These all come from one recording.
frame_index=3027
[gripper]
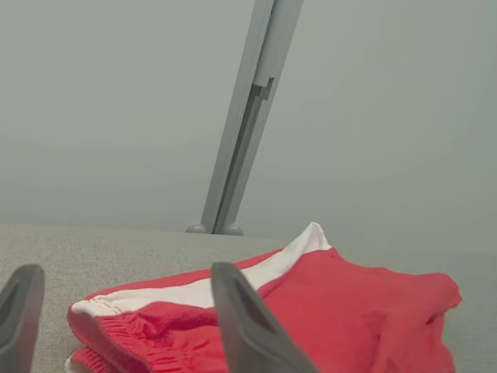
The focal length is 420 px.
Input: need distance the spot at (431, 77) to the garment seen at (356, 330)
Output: 63.0 cm
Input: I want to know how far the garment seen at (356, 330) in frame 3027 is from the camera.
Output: 29.5 cm
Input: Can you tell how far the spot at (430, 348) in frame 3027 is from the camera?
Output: 30.5 cm
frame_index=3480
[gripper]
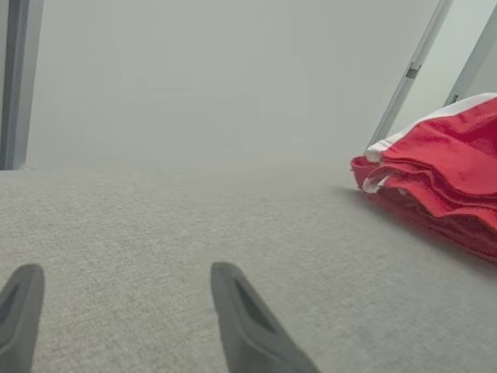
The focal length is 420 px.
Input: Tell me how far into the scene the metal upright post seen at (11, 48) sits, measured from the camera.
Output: 47.4 cm
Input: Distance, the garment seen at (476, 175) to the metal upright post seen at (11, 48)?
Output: 48.8 cm
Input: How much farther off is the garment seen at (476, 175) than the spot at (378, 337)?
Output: 16.7 cm
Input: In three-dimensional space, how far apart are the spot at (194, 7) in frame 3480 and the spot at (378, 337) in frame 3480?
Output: 56.7 cm
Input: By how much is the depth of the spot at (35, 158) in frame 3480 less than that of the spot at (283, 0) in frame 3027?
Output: 12.0 cm
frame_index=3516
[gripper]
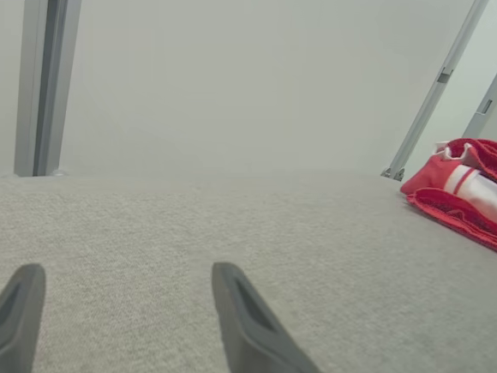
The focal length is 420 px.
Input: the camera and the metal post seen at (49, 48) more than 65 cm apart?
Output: No
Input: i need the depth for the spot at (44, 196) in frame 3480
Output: 22.5 cm
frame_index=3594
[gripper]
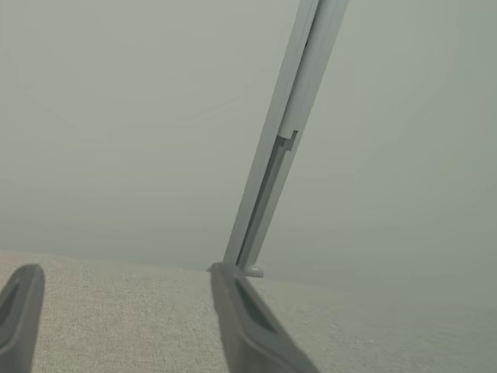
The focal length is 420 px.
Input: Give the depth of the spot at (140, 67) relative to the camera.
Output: 62.4 cm
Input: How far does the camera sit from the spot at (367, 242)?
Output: 87.8 cm
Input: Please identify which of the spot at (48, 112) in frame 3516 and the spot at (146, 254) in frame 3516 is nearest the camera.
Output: The spot at (146, 254) in frame 3516
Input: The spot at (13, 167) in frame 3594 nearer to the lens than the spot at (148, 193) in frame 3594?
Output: Yes
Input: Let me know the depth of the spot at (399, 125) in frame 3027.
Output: 83.2 cm
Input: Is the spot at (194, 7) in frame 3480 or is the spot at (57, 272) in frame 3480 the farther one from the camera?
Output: The spot at (194, 7) in frame 3480
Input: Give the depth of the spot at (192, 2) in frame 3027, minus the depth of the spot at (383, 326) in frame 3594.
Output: 14.4 cm
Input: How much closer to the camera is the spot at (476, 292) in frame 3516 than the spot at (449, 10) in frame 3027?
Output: 50.5 cm
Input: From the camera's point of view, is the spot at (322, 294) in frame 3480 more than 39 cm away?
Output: No
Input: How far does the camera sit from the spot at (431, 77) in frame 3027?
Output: 81.6 cm
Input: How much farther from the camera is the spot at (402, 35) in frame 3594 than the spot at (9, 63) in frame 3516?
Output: 31.4 cm
